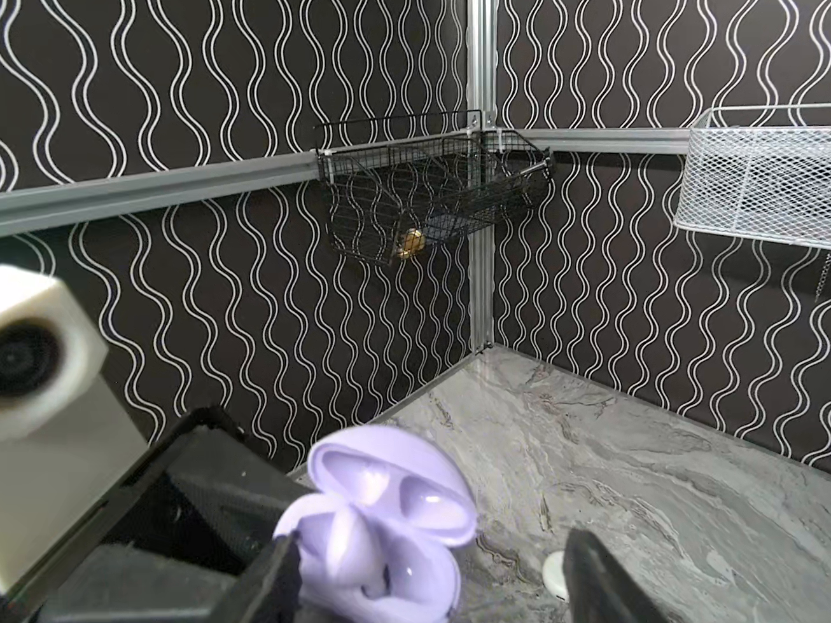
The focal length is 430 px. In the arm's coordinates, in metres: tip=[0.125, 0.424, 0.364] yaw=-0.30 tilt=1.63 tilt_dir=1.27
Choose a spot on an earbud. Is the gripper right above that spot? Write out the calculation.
Earbud: pixel (355, 561)
Spot straight below the gripper: (431, 614)
Error right in the image ≈ -0.017 m
Error up in the image ≈ 0.003 m
Image right, in the arm's axes = (cos(yaw), sin(yaw)) = (cos(-0.30), sin(-0.30)) = (0.955, -0.296)
Image up, in the arm's axes = (-sin(yaw), cos(yaw)) = (0.296, 0.955)
Move = error right · image right + error up · image up = -0.017 · (0.955, -0.296) + 0.003 · (0.296, 0.955) = (-0.015, 0.008) m
New position = tip + move = (0.125, 0.424) + (-0.015, 0.008) = (0.110, 0.432) m
Distance to move = √((-0.015)² + 0.008²) = 0.017 m
Lined up (within 0.02 m)? 0.017 < 0.02, so yes
